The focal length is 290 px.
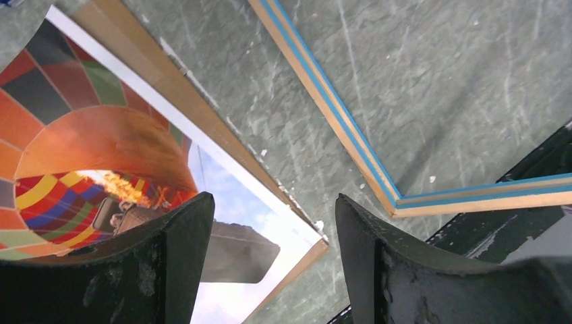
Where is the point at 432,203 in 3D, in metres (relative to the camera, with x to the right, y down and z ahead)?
(0.179, 0.048, 0.352)

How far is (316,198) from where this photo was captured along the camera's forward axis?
15.34 inches

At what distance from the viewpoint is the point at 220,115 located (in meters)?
0.352

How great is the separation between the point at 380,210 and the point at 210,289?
0.835 feet

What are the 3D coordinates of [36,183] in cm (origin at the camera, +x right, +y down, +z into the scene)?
(-27.9, 2.2, 32.3)

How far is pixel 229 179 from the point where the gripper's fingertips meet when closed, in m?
0.221

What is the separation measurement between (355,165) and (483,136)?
201 mm

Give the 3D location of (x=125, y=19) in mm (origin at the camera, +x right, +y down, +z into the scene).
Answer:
(-175, -158, 314)

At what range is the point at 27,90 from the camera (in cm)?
30.7

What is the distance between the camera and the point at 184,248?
10.6 centimetres

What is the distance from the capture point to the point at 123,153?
0.335 metres

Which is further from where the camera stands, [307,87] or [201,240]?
[307,87]

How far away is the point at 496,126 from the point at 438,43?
153 mm

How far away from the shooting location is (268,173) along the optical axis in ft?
1.224

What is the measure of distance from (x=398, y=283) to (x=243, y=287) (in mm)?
358

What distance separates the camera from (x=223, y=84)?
1.137ft

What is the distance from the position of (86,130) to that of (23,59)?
0.299ft

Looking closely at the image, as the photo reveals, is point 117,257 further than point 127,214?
No

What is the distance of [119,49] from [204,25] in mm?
97

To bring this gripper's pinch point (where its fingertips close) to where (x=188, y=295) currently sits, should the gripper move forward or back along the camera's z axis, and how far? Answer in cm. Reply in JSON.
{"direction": "back", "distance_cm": 3.8}

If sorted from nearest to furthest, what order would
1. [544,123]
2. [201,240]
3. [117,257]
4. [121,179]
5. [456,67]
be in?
[117,257] → [201,240] → [121,179] → [456,67] → [544,123]

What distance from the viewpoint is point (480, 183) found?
43.0 cm

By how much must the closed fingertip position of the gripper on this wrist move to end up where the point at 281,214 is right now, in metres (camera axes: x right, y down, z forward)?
(0.001, 0.049, 0.228)

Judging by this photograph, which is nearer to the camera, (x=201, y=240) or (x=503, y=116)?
(x=201, y=240)

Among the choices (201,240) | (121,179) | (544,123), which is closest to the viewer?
(201,240)

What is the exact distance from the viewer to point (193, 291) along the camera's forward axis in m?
0.117

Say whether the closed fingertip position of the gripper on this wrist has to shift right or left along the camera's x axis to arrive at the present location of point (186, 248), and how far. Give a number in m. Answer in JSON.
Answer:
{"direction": "left", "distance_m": 0.031}
